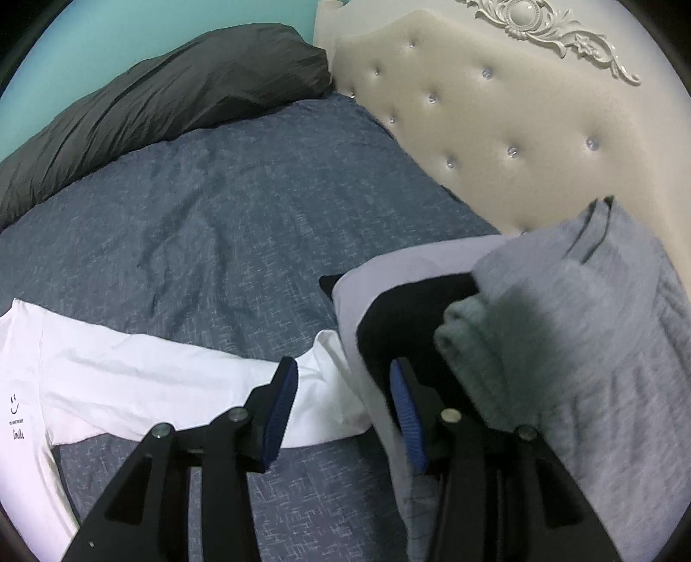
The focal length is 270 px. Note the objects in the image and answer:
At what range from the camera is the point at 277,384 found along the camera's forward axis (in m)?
0.092

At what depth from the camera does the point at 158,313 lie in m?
0.256

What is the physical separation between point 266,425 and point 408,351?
95 mm

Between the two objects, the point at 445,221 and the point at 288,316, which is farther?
the point at 445,221

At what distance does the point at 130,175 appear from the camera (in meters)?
0.379

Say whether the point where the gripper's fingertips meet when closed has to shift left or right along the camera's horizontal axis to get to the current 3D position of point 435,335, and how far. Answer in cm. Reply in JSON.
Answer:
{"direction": "right", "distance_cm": 4.8}

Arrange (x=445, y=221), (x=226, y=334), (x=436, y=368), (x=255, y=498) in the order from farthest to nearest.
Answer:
(x=445, y=221) > (x=226, y=334) > (x=255, y=498) > (x=436, y=368)

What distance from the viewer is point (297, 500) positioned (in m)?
0.185

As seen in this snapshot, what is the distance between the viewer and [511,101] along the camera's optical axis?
9.69 inches

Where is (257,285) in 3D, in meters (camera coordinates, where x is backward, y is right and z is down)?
(-0.302, -0.101, -0.011)

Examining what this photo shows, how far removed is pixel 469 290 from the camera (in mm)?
149

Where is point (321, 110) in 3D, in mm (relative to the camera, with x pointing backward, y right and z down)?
(-526, -54, -444)

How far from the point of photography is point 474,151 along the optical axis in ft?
1.153

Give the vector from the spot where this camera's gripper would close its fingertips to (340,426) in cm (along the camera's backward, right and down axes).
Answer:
(-8.9, -0.4, 8.0)

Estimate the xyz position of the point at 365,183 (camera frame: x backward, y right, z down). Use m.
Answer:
(-0.416, 0.035, -0.187)

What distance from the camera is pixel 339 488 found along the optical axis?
19.5 centimetres

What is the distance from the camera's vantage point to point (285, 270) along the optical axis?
1.042ft

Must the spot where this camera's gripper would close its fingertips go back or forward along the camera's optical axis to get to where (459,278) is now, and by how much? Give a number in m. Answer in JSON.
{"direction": "forward", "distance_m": 0.028}

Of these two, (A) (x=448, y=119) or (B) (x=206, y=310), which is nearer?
(B) (x=206, y=310)

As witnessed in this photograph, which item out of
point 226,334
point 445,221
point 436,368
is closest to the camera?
point 436,368

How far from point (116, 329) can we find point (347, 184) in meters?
0.398

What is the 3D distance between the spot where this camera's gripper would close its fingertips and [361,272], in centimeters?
11.8

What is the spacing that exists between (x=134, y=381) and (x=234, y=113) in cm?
59.1

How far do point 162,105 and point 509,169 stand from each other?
69.4 centimetres

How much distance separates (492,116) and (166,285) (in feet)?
1.686

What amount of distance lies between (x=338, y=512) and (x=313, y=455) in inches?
2.44

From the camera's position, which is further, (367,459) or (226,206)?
(226,206)
